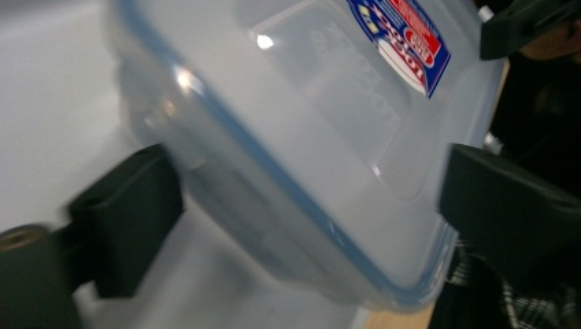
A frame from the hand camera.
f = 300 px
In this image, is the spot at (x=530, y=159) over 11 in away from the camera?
Yep.
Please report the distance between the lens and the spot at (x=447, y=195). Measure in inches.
The camera is 3.7 in from the spot at (x=447, y=195).
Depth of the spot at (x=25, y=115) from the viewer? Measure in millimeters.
I'd say 112 mm.
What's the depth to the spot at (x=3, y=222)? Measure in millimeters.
Roughly 98 mm.
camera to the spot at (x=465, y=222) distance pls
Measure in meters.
Estimated at 0.087 m.
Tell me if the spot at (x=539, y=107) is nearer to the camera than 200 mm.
Nope.
